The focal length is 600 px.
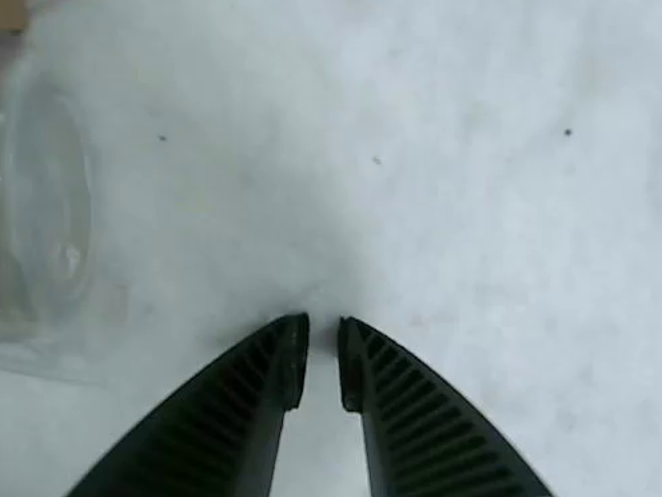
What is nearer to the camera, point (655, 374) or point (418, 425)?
point (418, 425)

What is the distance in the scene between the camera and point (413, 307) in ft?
0.402

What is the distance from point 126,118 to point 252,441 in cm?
6.1

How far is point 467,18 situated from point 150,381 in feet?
0.308

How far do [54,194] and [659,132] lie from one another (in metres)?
0.114

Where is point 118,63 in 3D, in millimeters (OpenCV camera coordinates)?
(-37, -32, 107)

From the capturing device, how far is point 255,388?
10.4 cm

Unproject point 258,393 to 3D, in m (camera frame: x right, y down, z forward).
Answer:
(-0.012, 0.024, 0.101)

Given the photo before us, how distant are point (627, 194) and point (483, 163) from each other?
0.030m

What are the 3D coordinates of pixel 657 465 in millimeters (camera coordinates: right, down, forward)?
(76, 51, 136)

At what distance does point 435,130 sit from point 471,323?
1.61 inches

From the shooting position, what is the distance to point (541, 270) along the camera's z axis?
121 millimetres

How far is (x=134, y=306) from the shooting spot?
121 mm

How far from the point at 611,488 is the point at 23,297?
0.135 meters

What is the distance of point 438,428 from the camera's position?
93mm

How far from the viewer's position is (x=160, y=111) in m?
0.110

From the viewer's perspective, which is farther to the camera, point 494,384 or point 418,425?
point 494,384

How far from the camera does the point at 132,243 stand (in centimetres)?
11.7

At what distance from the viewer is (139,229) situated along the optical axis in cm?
11.6

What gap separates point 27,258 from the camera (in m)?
0.117
